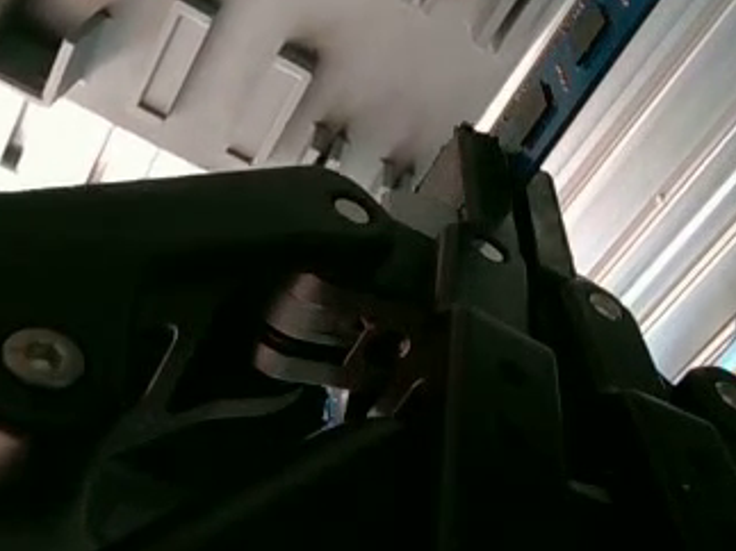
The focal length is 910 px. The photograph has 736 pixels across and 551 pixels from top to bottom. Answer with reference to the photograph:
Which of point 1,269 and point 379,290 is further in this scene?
point 379,290

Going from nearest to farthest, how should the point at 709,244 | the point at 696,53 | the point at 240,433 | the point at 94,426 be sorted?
the point at 94,426, the point at 240,433, the point at 696,53, the point at 709,244

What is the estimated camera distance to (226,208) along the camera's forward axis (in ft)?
0.355

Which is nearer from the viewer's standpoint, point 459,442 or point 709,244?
point 459,442

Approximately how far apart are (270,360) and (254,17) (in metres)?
0.305

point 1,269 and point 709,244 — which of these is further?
point 709,244

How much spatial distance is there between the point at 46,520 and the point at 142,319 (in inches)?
0.88

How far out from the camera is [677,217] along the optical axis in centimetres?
43.1

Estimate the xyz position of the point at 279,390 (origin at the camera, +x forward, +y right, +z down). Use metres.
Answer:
(0.114, -0.011, 0.014)

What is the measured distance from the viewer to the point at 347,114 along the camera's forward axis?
410mm

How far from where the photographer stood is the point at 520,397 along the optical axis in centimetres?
9.4

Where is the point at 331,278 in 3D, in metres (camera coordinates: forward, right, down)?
(0.113, -0.004, 0.000)

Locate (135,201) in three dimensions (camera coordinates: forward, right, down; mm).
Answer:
(101, -25, -8)

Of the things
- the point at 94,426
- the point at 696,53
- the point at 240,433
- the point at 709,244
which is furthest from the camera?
the point at 709,244

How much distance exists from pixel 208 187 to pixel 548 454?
51 mm

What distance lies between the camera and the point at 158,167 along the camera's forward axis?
441 mm

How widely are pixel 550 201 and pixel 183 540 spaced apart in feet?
0.328

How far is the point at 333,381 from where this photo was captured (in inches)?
4.50

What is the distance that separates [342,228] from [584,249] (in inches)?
13.73

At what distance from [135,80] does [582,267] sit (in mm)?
231

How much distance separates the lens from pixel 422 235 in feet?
0.427

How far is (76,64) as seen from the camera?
38.6 cm

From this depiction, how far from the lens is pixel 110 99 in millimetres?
416
